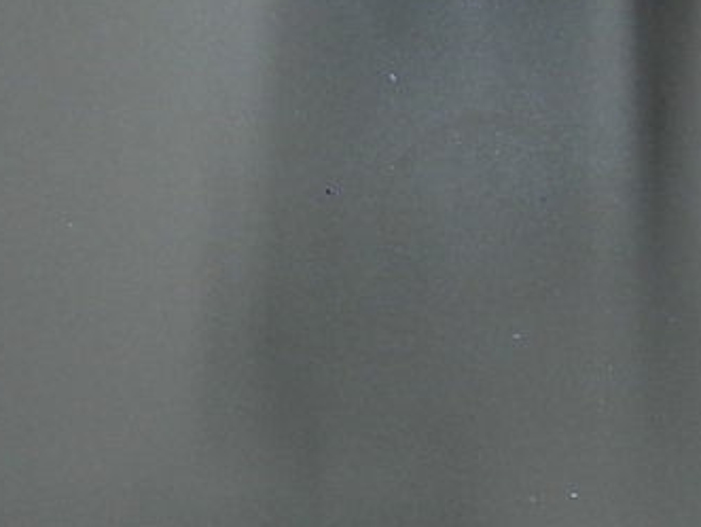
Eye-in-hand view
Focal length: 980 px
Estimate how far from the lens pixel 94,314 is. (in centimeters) 32.6
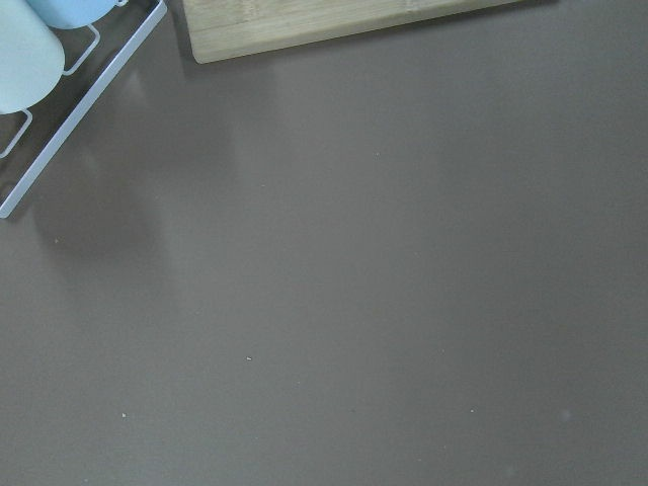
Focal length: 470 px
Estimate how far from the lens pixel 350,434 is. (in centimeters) 38.3
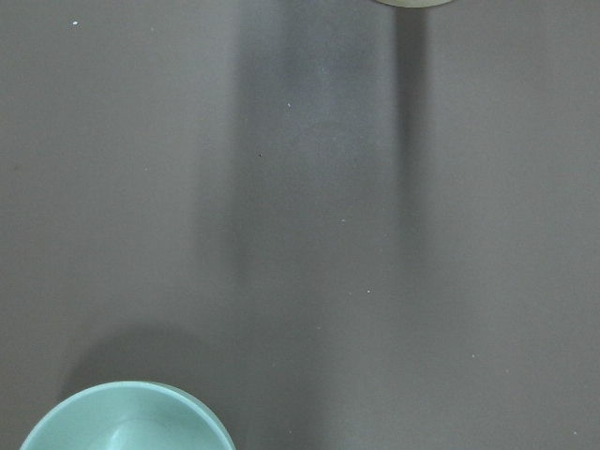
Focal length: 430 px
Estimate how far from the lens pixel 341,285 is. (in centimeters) 30.6
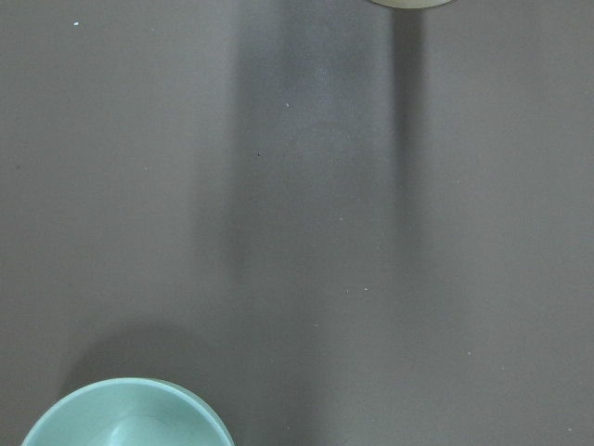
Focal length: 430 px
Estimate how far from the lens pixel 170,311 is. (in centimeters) 30.7
